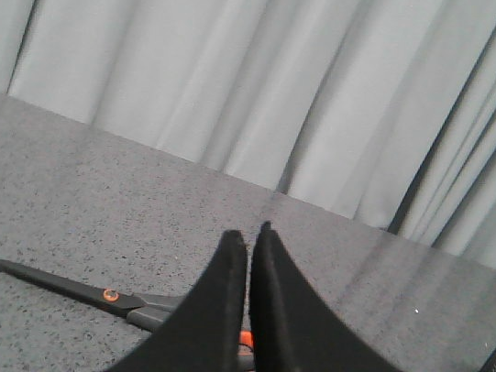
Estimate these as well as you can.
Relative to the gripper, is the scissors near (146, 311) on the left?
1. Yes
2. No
1
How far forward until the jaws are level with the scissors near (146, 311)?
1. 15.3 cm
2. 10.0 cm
1
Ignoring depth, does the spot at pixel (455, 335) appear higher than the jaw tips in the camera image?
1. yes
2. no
2
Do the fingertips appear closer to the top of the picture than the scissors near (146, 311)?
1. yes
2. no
1
